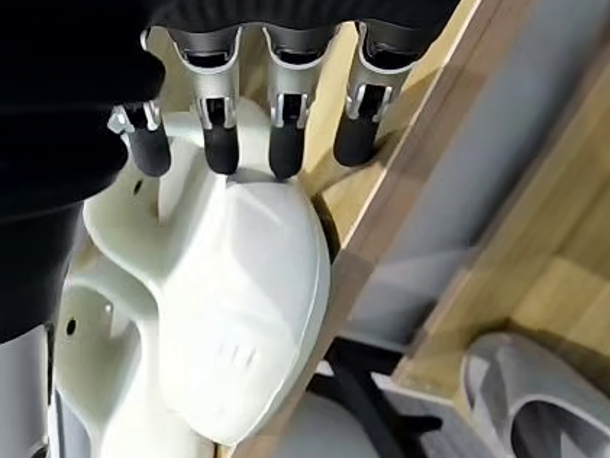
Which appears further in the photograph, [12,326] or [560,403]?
[560,403]

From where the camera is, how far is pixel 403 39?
97 mm

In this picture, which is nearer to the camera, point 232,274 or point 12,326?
point 12,326

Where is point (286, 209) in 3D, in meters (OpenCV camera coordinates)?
(-0.007, -0.007, 0.156)

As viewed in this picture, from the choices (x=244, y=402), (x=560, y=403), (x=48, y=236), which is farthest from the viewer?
(x=560, y=403)

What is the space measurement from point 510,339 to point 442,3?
38.7 centimetres

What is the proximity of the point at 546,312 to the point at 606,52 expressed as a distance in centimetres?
20.4

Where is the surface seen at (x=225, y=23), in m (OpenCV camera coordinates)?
(-0.014, -0.036, 0.080)

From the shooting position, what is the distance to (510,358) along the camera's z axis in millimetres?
400

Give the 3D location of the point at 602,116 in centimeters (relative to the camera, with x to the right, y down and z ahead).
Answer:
(22.1, -8.3, 37.1)

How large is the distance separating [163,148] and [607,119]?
0.355 meters

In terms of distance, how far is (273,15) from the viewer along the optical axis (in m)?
0.079

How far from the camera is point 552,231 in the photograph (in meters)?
0.403

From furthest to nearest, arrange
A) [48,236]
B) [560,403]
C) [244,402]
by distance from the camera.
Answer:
[560,403]
[244,402]
[48,236]

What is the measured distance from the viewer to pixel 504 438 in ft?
1.249

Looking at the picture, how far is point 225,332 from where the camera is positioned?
6.08 inches

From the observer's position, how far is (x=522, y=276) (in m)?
0.418

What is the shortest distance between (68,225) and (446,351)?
0.429 metres

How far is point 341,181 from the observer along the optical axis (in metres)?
0.172

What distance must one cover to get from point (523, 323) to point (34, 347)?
429 millimetres

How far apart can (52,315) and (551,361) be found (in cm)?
40.6

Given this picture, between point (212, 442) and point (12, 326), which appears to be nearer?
point (12, 326)

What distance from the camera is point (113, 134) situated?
65 millimetres
